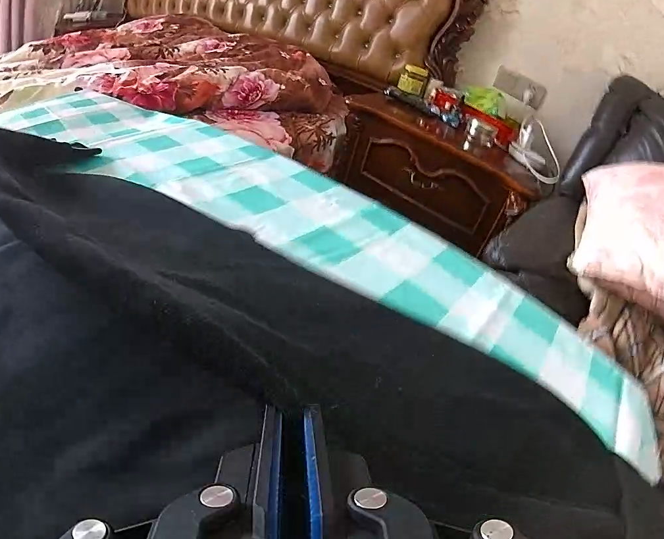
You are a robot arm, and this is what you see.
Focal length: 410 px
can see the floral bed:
YES
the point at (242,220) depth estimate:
17.4 inches
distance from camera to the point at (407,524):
2.7 inches
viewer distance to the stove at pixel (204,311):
can't see any stove
